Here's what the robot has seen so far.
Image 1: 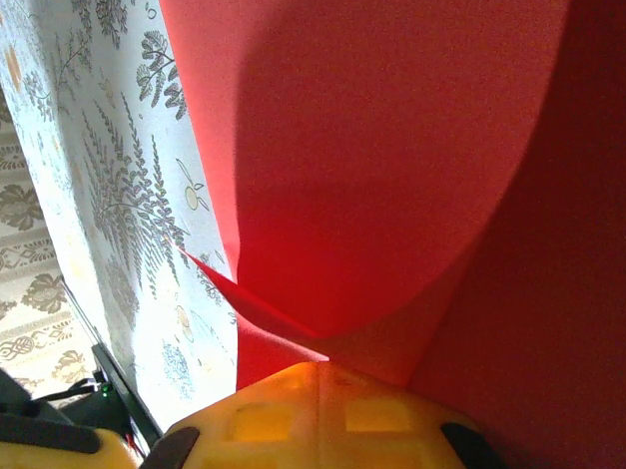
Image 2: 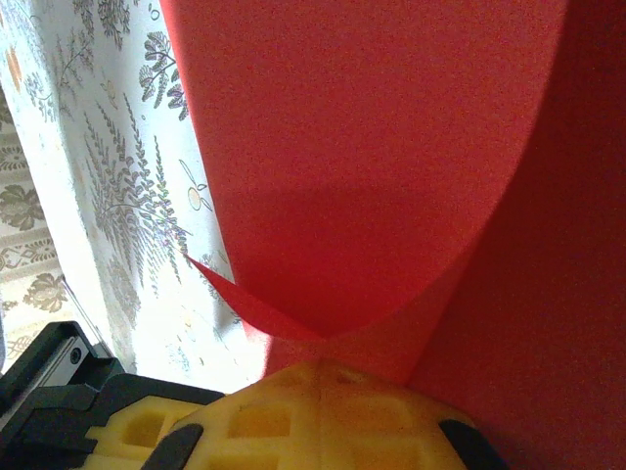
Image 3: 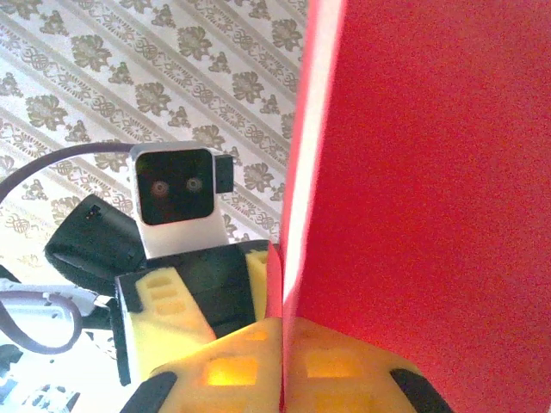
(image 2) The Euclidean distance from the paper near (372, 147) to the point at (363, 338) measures 0.04 meters.
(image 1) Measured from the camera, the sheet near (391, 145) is 0.06 meters away.
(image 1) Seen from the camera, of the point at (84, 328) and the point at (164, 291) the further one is the point at (84, 328).
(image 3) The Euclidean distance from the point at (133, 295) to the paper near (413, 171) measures 0.13 meters.
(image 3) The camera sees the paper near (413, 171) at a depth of 0.15 meters.
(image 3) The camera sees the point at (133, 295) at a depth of 0.15 meters.
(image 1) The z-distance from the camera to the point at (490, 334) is 0.06 meters.
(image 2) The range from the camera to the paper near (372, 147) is 0.06 meters.
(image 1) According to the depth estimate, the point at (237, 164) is 0.10 meters from the camera.
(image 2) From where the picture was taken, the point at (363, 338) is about 0.08 meters away.
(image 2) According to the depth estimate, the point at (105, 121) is 0.17 meters from the camera.
